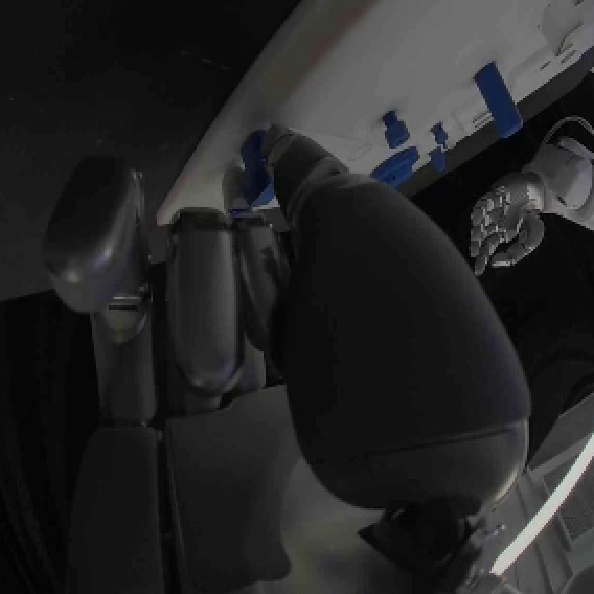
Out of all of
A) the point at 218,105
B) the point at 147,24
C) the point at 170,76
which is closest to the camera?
the point at 147,24

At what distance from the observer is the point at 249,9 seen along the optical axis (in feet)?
0.23

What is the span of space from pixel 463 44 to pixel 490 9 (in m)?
0.02

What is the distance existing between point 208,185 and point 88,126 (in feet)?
0.26

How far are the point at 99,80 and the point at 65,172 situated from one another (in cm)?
4.7

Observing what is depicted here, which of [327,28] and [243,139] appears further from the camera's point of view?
[243,139]

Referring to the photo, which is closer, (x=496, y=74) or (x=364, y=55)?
(x=364, y=55)

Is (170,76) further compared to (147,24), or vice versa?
(170,76)

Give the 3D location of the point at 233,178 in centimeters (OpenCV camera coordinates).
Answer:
(-3.6, -5.1, 14.8)

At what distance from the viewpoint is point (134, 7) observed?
0.173 ft

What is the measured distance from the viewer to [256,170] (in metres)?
0.12

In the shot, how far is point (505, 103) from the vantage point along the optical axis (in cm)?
12.0

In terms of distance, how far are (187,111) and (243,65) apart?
2.9 centimetres

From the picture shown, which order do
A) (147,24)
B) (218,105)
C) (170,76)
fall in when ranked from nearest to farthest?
(147,24) → (170,76) → (218,105)

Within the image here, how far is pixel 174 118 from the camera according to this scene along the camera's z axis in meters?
0.10

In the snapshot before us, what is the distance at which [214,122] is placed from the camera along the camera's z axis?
4.42 inches

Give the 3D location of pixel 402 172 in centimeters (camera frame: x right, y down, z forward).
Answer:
(11.9, -10.8, 28.9)

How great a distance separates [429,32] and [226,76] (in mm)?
85

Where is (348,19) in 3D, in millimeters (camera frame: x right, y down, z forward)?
(18, -75, 76)

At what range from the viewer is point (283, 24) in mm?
82

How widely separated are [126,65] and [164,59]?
1.3 cm

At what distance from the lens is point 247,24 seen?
2.99 inches

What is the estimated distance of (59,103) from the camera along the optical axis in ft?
0.21
